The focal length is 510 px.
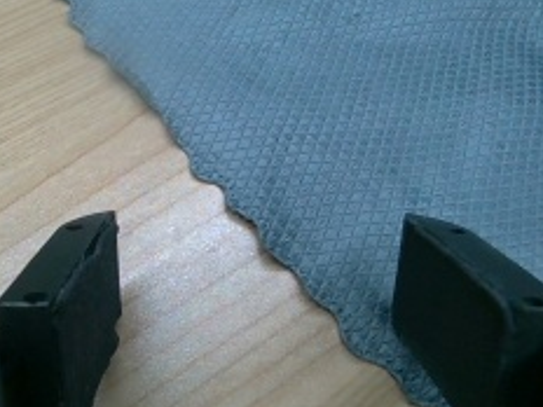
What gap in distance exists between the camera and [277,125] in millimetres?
136

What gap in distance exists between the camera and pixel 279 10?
0.16 metres

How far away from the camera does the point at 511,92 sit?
0.15 metres

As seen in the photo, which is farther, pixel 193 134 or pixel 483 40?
pixel 483 40

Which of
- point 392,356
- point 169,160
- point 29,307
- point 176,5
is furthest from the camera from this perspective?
point 176,5

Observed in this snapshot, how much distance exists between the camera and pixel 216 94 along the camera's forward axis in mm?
139

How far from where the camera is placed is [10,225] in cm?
11.1

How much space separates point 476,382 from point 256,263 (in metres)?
0.05

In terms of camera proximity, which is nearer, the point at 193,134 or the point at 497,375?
the point at 497,375

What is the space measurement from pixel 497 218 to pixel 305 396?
6.4 centimetres

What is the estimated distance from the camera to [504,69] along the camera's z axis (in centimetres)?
15.5

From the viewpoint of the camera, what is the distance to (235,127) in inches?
5.27

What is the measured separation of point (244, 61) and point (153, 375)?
9.1 cm

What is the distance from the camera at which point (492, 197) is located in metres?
0.13

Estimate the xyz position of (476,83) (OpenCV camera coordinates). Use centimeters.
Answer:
(5.7, -3.4, 15.2)

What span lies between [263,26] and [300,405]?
110 mm

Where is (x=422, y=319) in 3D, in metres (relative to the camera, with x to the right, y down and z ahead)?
(0.024, 0.019, 0.086)

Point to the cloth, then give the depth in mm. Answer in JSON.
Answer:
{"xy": [473, 94], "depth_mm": 149}
